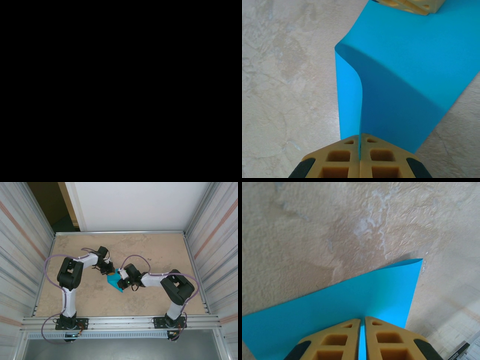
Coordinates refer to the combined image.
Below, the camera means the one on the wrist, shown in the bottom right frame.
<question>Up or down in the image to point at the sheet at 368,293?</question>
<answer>Up</answer>
